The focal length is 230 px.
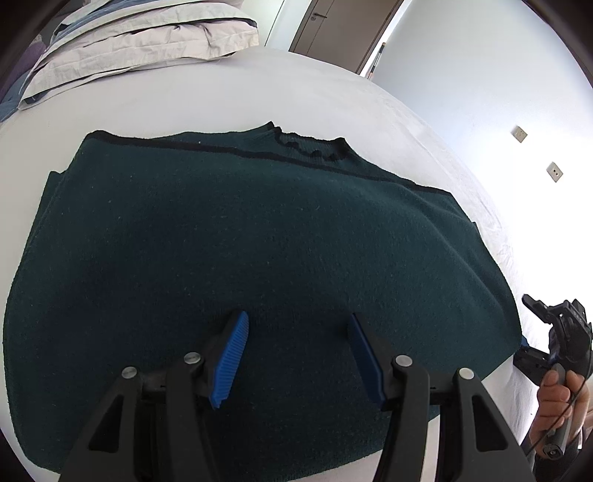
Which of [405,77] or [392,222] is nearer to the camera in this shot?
[392,222]

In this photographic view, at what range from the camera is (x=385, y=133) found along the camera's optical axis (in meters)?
0.384

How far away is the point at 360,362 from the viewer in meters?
0.088

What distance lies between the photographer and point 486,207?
40.8 centimetres

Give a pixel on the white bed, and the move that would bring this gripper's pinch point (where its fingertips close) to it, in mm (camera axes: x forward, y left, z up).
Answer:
(333, 96), offset (294, -83, 400)

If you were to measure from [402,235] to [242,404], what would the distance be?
6.67 inches

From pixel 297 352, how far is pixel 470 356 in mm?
161

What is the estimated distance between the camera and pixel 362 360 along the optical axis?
0.086m

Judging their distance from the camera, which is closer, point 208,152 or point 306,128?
point 208,152

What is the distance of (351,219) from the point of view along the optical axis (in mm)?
165

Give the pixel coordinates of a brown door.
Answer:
(333, 26)

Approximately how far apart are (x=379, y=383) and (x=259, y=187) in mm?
139

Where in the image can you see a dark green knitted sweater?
(259, 230)

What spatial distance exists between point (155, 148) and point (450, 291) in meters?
0.288

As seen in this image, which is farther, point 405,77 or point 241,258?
point 405,77

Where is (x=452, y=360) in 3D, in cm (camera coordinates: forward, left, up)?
(13.2, -12.1, -8.4)

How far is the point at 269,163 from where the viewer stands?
0.181 m

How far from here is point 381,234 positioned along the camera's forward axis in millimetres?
168

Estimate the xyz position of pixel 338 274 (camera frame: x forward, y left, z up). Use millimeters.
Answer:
(138, -25, -13)

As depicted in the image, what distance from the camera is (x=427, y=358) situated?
127mm
